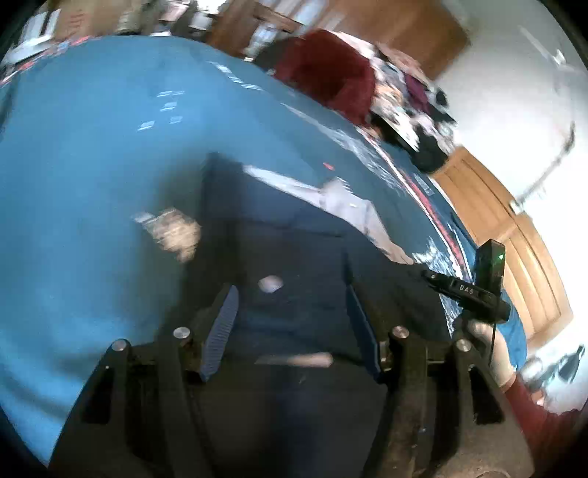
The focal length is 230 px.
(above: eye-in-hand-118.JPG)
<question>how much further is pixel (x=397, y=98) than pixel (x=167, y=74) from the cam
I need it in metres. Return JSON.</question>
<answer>{"answer_m": 0.994}</answer>
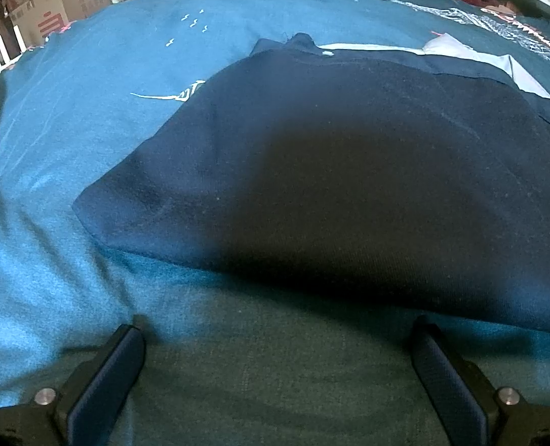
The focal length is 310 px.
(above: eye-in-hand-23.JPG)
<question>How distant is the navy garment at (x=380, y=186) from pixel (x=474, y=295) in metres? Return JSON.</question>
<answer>{"answer_m": 0.060}</answer>
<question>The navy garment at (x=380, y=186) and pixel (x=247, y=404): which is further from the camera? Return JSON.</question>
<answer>{"answer": "navy garment at (x=380, y=186)"}</answer>
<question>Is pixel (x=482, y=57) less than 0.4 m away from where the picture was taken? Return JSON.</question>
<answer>{"answer": true}</answer>
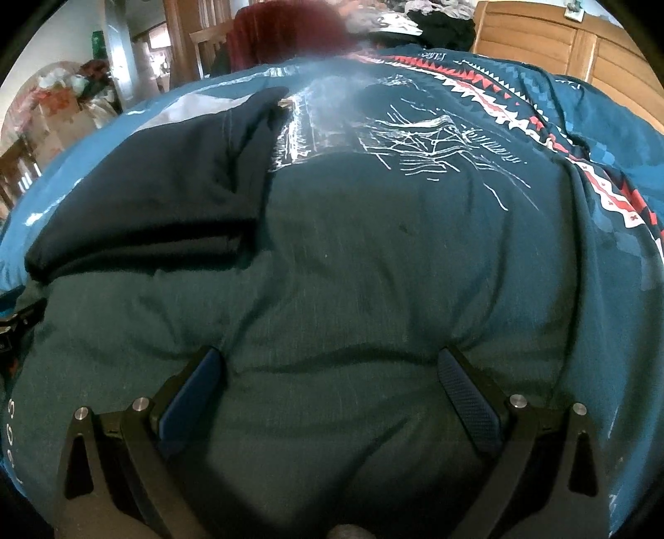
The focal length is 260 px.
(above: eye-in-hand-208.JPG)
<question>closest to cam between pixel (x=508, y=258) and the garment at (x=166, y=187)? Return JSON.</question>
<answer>{"answer": "pixel (x=508, y=258)"}</answer>
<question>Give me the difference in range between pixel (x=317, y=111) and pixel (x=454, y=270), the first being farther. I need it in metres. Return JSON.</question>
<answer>{"answer_m": 0.120}</answer>
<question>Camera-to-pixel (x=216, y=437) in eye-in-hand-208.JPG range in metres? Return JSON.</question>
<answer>{"answer_m": 0.079}</answer>
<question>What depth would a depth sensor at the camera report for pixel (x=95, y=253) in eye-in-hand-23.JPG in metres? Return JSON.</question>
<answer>{"answer_m": 0.127}</answer>
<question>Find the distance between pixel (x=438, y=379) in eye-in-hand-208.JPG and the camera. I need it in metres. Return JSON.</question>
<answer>{"answer_m": 0.093}</answer>
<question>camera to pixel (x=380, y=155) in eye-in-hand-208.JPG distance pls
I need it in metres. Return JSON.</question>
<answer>{"answer_m": 0.169}</answer>
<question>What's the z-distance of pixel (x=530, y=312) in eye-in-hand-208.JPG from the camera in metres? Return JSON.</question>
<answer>{"answer_m": 0.098}</answer>
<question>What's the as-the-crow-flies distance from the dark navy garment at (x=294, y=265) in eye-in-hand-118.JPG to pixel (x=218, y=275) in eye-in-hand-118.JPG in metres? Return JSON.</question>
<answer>{"answer_m": 0.077}</answer>
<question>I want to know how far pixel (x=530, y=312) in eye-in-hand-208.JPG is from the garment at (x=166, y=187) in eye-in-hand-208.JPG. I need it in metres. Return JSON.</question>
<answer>{"answer_m": 0.228}</answer>
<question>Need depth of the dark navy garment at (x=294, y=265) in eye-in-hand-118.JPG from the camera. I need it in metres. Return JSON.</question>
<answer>{"answer_m": 0.216}</answer>
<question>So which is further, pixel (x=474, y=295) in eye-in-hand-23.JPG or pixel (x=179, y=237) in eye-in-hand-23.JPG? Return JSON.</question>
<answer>{"answer": "pixel (x=179, y=237) in eye-in-hand-23.JPG"}</answer>
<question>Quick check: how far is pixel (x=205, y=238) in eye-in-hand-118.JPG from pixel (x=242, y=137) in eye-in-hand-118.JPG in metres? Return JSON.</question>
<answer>{"answer_m": 0.210}</answer>
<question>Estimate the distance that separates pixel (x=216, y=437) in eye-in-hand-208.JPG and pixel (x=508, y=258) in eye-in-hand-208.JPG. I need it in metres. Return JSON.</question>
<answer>{"answer_m": 0.162}</answer>
